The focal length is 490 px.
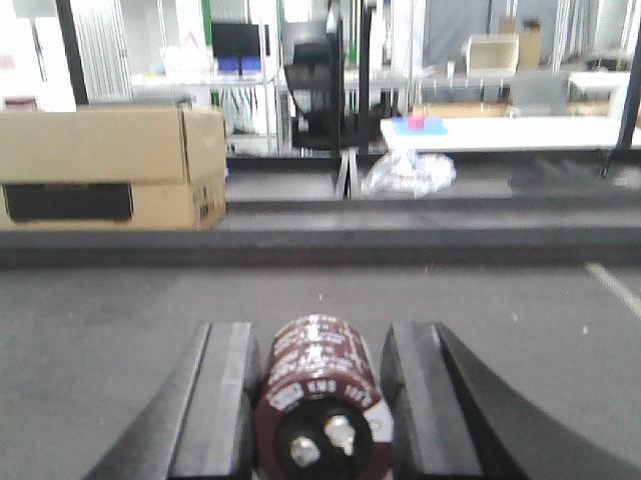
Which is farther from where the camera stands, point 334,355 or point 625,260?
point 625,260

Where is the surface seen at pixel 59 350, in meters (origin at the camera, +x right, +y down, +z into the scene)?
(-0.364, 0.178, 0.702)

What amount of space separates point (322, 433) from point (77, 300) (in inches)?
32.89

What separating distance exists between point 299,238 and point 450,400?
2.643 feet

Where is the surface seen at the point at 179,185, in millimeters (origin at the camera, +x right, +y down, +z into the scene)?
(-253, -70, 899)

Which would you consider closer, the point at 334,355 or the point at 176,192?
the point at 334,355

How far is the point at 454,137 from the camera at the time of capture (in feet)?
6.34

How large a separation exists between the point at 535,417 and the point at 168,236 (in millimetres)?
878

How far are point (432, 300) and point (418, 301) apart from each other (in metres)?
0.02

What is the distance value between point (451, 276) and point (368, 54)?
1.03 meters

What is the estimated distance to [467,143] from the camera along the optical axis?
1.84 metres

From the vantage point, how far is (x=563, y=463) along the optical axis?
2.59 inches

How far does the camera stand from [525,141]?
1830 mm

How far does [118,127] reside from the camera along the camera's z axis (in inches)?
34.34

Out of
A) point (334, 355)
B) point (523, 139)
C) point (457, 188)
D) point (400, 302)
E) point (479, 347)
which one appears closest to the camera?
point (334, 355)

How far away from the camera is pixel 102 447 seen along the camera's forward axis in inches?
21.04

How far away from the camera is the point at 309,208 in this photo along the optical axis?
1086 mm

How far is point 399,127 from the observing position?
210.0 cm

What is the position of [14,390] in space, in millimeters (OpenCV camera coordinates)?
(-383, 210, 627)

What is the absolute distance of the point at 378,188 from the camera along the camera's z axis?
4.924ft

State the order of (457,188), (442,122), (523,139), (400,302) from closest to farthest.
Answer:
(400,302) → (457,188) → (523,139) → (442,122)

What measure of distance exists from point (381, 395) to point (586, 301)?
786 millimetres

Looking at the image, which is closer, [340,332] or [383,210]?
[340,332]
